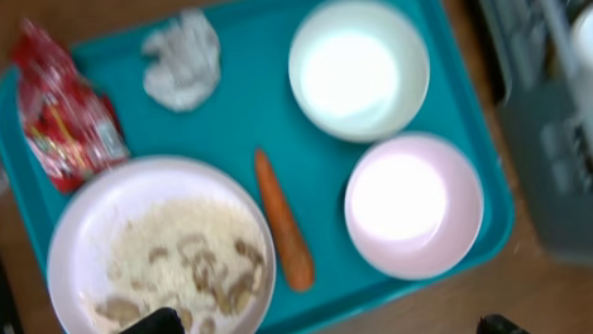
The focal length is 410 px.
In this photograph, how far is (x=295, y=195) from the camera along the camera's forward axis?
37.9 centimetres

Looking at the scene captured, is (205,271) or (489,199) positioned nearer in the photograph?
(205,271)

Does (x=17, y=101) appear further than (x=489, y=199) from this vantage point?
No

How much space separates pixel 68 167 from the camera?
0.351 metres

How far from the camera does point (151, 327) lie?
0.083m

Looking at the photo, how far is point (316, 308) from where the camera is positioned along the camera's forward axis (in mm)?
370

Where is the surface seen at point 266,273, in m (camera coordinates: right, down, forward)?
(-0.026, 0.094, 0.361)

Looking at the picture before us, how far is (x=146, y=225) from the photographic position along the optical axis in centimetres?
36.4

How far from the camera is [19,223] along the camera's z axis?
0.373m

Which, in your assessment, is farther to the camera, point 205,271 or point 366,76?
point 366,76

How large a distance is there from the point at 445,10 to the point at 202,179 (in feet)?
0.938

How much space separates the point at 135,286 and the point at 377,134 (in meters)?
0.243

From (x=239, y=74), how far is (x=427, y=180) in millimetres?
198

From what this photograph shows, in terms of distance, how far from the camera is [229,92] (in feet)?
1.269

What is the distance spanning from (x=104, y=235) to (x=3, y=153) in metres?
0.105

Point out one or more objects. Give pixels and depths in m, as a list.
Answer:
- small orange carrot [283, 220]: 0.356 m
- white crumpled paper ball [181, 61]: 0.339 m
- large round white plate [84, 215]: 0.356 m
- teal rectangular plastic tray [248, 101]: 0.387 m
- red crumpled wrapper [62, 117]: 0.357 m

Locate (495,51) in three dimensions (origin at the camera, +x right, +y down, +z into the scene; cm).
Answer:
(19.2, -11.2, 38.7)

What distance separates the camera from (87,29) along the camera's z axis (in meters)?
0.392
